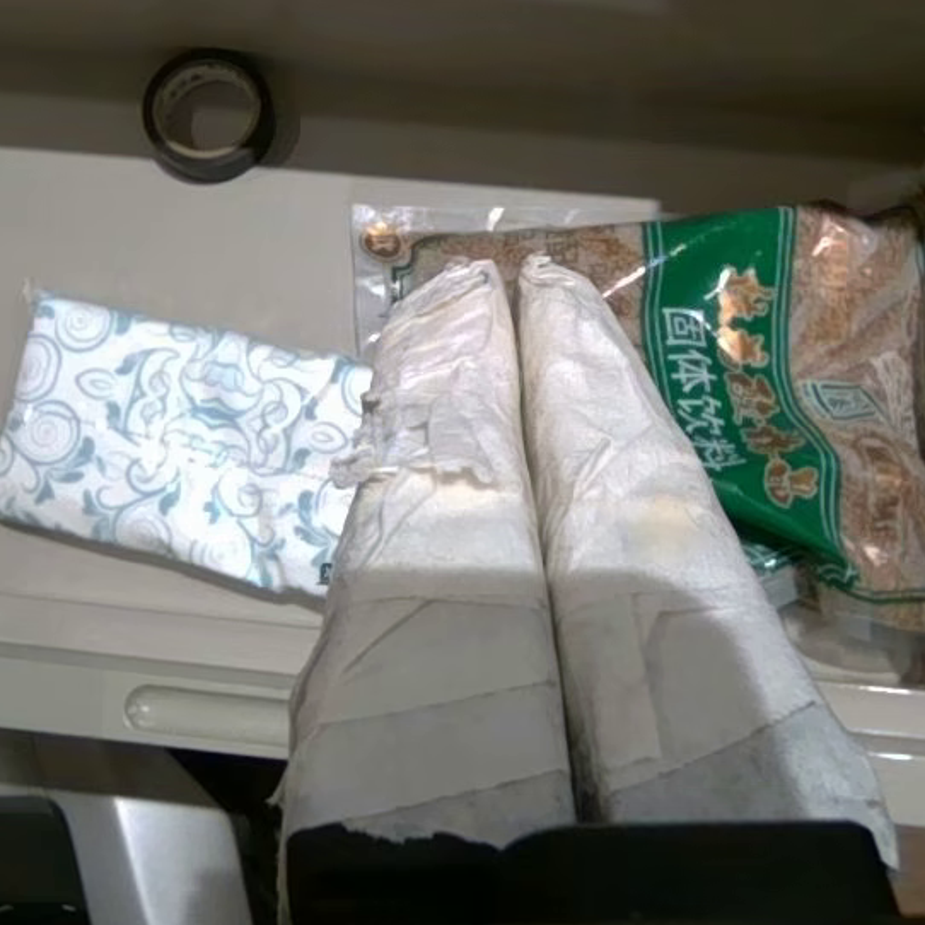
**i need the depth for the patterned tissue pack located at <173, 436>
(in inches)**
about 18.5 inches

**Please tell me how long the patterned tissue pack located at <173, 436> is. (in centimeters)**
about 14.8 centimeters

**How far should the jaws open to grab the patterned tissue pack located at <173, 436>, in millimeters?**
about 99 millimeters

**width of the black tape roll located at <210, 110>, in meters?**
about 0.062 meters

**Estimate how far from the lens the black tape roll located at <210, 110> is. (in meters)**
about 0.538 meters

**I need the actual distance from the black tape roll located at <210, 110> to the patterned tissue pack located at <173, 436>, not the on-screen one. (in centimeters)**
about 16.9 centimeters

